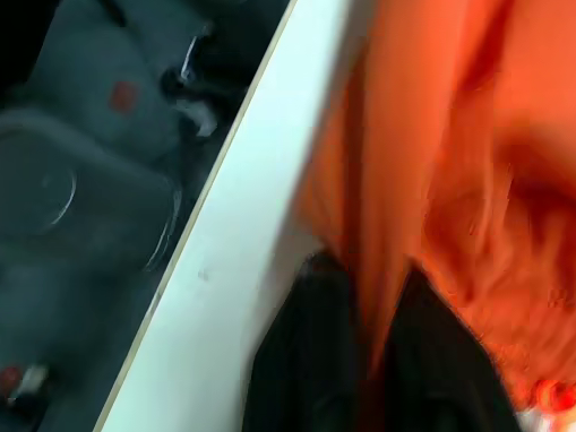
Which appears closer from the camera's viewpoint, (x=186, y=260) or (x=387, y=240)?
(x=387, y=240)

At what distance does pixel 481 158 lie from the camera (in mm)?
87

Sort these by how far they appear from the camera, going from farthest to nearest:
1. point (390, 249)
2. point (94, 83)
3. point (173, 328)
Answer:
1. point (94, 83)
2. point (173, 328)
3. point (390, 249)

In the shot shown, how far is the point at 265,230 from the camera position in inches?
4.09

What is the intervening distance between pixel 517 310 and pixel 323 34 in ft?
0.26

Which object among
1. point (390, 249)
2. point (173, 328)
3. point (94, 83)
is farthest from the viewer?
point (94, 83)

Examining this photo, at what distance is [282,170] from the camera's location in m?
0.10

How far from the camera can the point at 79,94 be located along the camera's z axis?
85.7 cm

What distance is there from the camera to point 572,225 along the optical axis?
0.10m

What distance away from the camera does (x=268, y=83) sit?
10.5 centimetres

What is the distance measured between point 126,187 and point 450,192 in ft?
0.87

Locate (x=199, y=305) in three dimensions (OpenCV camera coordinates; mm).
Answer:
(-20, 20, 100)

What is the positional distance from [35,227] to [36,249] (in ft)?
0.06

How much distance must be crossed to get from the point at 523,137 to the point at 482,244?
0.02 meters

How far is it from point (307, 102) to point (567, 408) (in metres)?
0.10

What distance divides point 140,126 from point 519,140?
2.828 feet

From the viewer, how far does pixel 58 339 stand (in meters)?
0.84

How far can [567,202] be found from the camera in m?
0.09

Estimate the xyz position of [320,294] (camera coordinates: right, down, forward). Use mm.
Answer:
(5, 12, 68)

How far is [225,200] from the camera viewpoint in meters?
0.10

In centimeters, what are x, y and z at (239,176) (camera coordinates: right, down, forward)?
(-1.1, -0.9, 10.3)
